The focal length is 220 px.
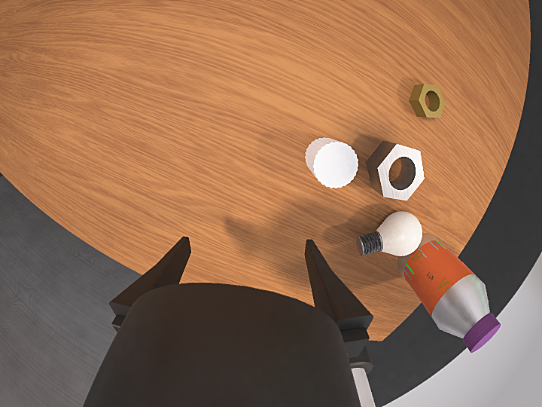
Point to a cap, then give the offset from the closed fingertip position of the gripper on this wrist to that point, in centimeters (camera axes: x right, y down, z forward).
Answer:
(331,162), offset (4.9, -4.9, -0.4)

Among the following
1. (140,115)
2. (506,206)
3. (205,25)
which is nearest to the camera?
(205,25)

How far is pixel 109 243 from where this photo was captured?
0.178 m

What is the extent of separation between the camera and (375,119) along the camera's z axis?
13.9 cm

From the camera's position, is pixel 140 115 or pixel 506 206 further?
pixel 506 206

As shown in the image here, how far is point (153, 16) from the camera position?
0.345 ft

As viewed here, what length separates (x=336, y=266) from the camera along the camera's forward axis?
7.33 inches

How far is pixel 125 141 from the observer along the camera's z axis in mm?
142

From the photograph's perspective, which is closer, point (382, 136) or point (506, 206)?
point (382, 136)

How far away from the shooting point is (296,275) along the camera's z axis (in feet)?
0.620

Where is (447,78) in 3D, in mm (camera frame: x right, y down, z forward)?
(153, -109, 121)

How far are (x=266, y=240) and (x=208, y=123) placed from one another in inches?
3.98

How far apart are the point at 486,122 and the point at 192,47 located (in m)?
0.278

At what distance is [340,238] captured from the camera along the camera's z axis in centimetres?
17.5

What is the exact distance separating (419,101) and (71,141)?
0.980ft

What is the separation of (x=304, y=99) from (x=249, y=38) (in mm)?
59

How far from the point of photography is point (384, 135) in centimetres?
14.3

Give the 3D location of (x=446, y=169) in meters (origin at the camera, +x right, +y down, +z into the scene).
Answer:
(0.161, -0.031, 0.152)

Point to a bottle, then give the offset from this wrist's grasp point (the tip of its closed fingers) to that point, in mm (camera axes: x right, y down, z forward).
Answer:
(449, 292), offset (146, 40, -12)

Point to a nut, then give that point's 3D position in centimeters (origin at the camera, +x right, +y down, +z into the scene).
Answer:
[406, 175], at (10.5, -2.2, 14.5)

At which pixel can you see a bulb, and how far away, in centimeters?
(393, 236), 14.3 centimeters
